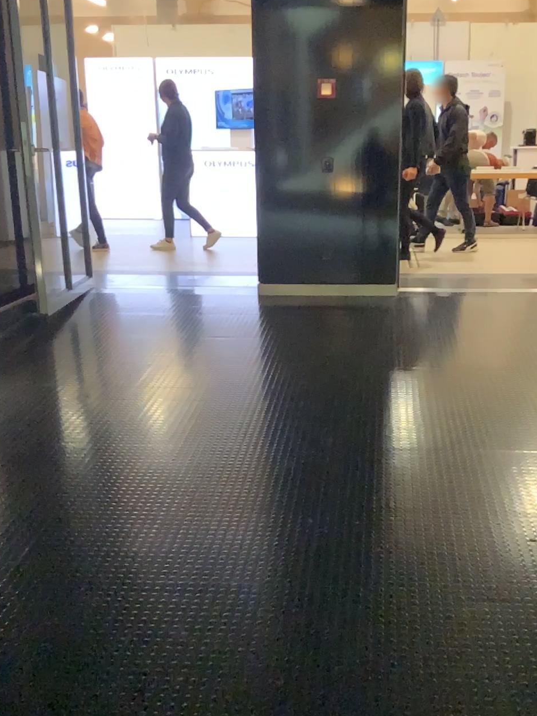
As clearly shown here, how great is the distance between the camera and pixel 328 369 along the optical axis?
4.98 m

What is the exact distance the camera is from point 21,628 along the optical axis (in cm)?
267

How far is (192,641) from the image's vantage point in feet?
8.46

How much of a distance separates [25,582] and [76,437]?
1.30 m

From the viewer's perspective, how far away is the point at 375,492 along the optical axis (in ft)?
11.5

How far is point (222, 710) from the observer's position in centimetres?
228

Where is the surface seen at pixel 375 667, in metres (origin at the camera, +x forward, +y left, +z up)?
(2.43, -0.29, -0.85)

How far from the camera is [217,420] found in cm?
433

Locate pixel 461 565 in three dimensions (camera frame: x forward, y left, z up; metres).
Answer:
(2.94, -0.64, -0.69)

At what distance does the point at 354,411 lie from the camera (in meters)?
4.35

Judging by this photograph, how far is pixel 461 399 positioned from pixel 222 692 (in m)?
2.49

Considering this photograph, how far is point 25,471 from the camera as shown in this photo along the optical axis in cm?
380

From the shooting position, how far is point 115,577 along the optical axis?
2.94 m

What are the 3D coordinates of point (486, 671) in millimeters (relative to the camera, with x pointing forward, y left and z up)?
(2389, -593, -853)
